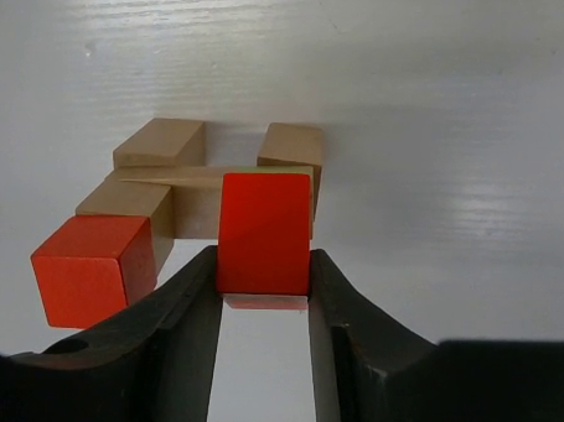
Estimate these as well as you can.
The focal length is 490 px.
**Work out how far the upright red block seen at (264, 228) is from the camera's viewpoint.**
The upright red block seen at (264, 228) is at a depth of 13.3 centimetres.

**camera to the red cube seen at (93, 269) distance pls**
The distance between the camera and the red cube seen at (93, 269) comes out to 13.0 centimetres.

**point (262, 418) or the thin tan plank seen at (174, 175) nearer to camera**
Of point (262, 418) and the thin tan plank seen at (174, 175), nearest the camera position is the thin tan plank seen at (174, 175).

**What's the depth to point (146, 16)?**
The depth of point (146, 16) is 20.7 centimetres.

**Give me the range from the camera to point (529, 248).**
The z-distance from the camera to point (529, 248) is 23.9 centimetres.

